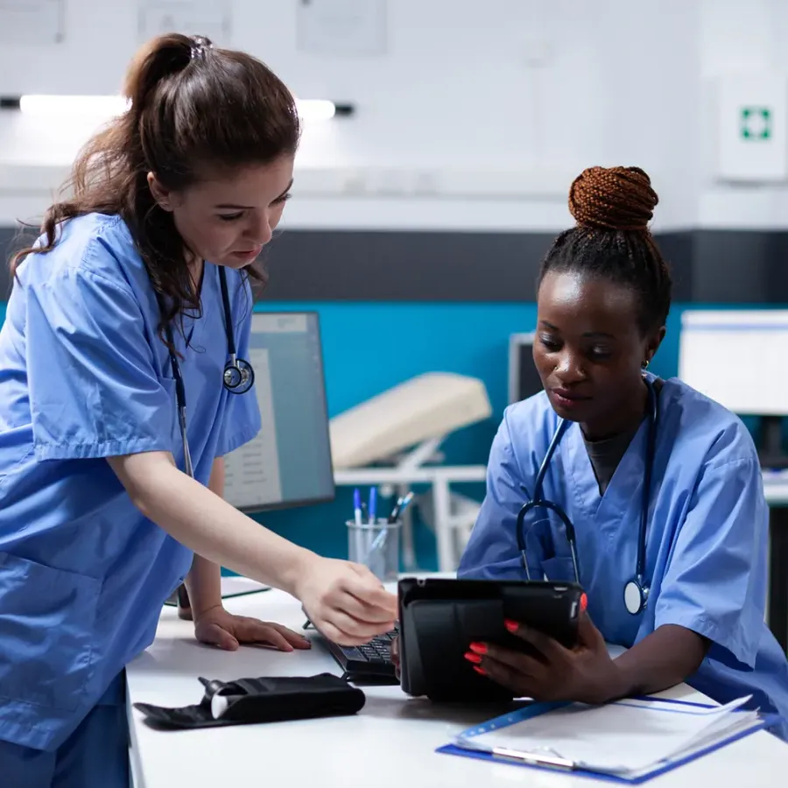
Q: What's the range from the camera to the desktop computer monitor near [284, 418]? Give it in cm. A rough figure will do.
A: 291 centimetres
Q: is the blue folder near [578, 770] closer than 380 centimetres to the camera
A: yes
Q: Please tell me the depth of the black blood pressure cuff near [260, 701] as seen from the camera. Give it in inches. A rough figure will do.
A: 73 inches
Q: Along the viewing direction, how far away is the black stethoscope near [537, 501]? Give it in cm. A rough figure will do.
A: 224 centimetres
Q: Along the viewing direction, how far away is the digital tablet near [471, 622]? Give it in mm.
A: 1848 millimetres
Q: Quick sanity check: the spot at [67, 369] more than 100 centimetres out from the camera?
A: yes
